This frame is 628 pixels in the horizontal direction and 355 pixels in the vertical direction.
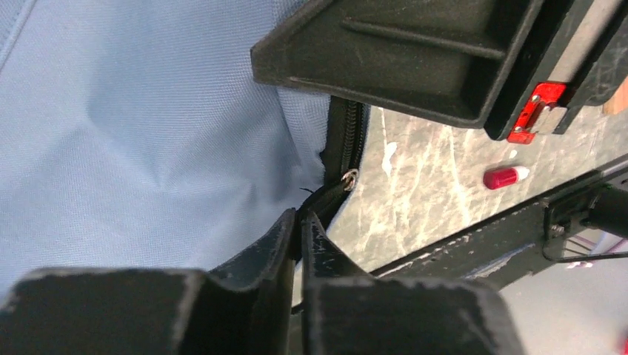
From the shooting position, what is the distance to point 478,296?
3.3 centimetres

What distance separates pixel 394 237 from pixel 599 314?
552 millimetres

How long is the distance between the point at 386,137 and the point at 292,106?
0.174 meters

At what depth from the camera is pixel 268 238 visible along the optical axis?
0.104 m

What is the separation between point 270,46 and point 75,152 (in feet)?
0.508

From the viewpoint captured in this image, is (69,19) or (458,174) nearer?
(69,19)

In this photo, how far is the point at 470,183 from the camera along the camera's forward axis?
36.1 cm

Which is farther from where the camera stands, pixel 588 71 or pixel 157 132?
pixel 157 132

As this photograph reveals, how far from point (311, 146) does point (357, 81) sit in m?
0.048

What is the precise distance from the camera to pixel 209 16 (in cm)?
17.2

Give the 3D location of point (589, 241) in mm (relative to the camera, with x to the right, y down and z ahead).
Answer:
(421, 94, 480)

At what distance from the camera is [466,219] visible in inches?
14.86

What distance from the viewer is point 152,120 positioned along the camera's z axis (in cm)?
19.2

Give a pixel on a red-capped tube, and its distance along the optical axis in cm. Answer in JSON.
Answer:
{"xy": [503, 176], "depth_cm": 35.5}

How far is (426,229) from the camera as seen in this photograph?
0.357m

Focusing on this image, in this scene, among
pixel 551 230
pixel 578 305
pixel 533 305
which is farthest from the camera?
pixel 578 305

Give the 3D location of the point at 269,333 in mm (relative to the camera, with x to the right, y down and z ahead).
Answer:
(-8, 29, 60)

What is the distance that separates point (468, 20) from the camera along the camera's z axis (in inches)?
3.79
